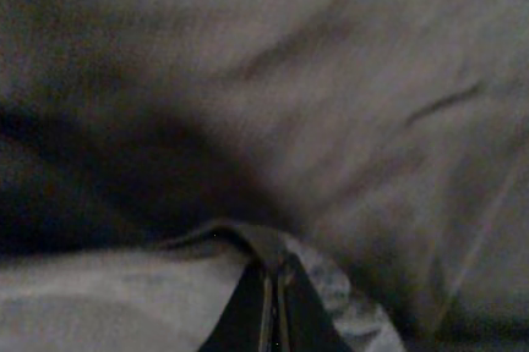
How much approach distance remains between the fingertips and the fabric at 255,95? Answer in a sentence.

Only counting the approach direction, the fabric at 255,95 is forward of the fingertip plane by 54 mm.

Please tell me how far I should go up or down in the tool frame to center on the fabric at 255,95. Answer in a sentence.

In the end effector's frame, the vertical correction needed to align with the fabric at 255,95 is 25 mm up.

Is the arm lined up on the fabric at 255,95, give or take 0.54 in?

No.

